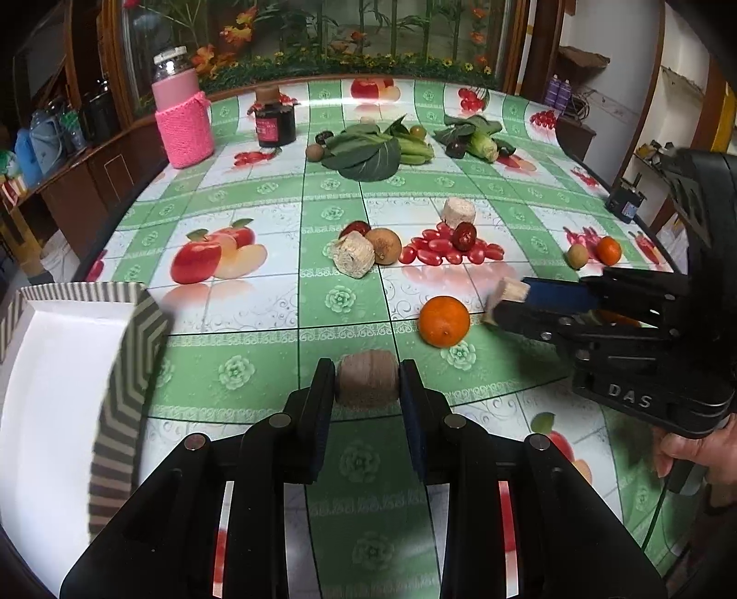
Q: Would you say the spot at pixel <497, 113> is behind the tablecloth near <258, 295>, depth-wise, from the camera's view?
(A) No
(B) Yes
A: B
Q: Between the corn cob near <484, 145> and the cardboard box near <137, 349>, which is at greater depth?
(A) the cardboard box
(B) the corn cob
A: B
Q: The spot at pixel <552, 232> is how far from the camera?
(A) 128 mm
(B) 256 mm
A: B
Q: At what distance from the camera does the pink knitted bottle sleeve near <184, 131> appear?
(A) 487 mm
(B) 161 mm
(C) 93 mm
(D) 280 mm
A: D
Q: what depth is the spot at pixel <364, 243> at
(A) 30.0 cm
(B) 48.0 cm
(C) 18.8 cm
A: C
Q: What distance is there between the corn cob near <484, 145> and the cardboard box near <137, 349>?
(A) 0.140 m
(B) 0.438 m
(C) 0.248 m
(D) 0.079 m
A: B
